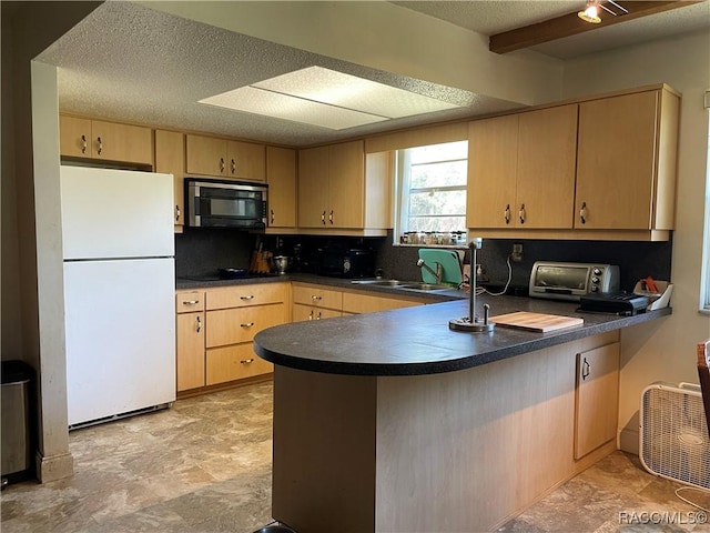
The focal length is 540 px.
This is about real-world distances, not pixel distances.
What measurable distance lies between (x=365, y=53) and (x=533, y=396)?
5.68 feet

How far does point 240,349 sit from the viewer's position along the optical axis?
14.1 ft

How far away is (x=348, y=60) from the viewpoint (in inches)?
92.4

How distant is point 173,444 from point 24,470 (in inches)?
29.8

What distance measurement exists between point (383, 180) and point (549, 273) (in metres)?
1.74

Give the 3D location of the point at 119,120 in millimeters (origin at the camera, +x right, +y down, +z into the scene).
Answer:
(-1647, -1019, 3754)

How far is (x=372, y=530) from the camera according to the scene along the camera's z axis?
1.82 meters

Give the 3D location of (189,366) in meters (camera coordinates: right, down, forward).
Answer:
(-1.23, 0.75, 4.00)

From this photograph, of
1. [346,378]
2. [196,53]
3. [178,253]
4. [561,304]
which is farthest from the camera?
[178,253]

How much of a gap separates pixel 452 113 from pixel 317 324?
6.06ft

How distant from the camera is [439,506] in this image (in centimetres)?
204

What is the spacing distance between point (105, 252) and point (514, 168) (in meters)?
2.60

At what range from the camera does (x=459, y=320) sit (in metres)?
2.36

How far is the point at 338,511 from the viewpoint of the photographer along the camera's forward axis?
194 cm

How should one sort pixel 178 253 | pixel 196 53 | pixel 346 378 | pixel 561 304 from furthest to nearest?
pixel 178 253, pixel 561 304, pixel 196 53, pixel 346 378

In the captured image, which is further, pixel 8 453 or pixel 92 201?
pixel 92 201

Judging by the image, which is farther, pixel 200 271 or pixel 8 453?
pixel 200 271

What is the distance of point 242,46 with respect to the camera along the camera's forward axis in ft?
7.27

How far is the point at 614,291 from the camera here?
3064 millimetres

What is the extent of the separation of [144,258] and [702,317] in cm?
337

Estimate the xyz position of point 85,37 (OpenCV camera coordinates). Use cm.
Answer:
(-109, -93, 218)

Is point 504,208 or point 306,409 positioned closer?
point 306,409

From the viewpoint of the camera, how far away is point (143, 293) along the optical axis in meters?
3.59
